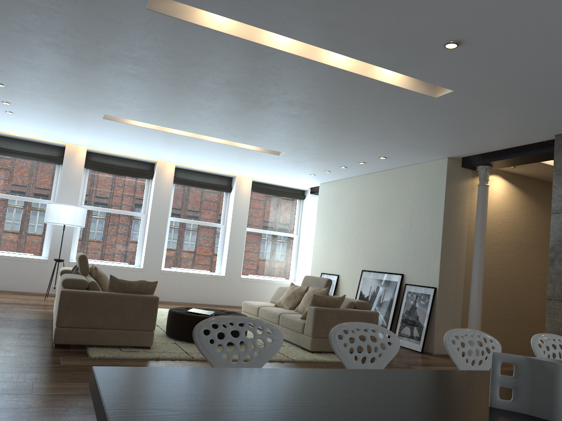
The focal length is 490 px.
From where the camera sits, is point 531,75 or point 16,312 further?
point 16,312

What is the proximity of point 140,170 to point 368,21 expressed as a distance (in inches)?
311

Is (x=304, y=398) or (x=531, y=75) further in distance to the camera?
(x=531, y=75)

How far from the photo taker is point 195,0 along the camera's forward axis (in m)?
3.68

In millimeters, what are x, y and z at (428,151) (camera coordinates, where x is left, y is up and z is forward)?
(-2214, 886, 7312)

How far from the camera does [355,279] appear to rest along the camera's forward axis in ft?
30.5

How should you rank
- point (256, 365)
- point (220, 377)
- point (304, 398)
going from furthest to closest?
point (256, 365) > point (220, 377) > point (304, 398)

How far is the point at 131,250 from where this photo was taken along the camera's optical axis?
10.6m

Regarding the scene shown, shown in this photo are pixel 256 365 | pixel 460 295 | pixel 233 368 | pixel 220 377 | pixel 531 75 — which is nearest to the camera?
pixel 220 377

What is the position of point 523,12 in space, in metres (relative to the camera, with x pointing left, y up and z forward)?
(-1.68, 1.37, 3.37)

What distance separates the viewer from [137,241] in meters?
10.7

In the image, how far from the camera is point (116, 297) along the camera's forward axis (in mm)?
5158

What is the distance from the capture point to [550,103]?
195 inches

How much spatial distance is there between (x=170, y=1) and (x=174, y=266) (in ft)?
25.4

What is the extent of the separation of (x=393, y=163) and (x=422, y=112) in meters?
2.76

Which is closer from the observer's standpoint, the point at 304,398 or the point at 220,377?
the point at 304,398

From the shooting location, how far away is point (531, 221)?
8237 mm

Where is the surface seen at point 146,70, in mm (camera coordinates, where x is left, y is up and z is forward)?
(1456, 1510, 5261)

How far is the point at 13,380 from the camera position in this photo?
3.69 meters

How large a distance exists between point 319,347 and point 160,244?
215 inches

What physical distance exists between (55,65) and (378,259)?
5958 millimetres

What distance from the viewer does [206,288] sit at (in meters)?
10.9

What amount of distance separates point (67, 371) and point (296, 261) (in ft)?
27.7
